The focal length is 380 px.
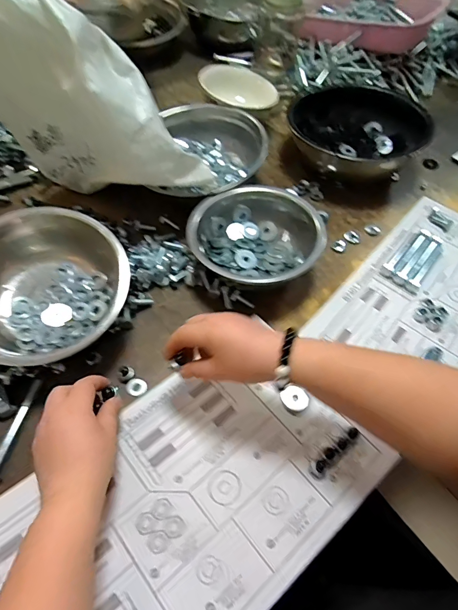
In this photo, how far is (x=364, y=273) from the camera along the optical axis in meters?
0.545

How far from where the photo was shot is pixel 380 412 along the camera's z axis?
296 millimetres

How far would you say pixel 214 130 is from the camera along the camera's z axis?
67.5cm

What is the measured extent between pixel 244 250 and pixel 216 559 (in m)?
0.367

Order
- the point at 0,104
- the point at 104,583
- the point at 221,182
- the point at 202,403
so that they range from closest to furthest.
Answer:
1. the point at 104,583
2. the point at 202,403
3. the point at 0,104
4. the point at 221,182

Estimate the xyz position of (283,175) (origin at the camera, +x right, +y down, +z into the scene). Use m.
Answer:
(0.096, -0.228, 0.661)

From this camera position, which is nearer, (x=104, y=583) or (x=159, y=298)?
(x=104, y=583)

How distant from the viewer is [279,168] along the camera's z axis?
2.208ft

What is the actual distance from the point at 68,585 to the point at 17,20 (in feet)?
1.617

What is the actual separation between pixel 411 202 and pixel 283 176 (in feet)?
0.738

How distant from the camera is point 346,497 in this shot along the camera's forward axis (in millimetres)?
373

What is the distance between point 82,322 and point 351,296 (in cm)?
35.0

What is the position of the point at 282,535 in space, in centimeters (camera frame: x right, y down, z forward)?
(4.9, 21.5, 35.0)

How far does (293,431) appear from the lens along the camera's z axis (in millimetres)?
406

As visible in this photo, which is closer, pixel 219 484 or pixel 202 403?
pixel 219 484

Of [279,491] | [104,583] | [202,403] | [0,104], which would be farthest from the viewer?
[0,104]

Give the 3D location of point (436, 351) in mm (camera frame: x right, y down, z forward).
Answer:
(254, 57, 461)

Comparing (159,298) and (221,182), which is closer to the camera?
(159,298)

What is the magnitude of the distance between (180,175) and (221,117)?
19.0cm

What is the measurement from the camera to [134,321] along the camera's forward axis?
0.482 metres

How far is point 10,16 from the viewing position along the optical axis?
372mm

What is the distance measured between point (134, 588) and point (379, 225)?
1.875 ft

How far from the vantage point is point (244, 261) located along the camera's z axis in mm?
531
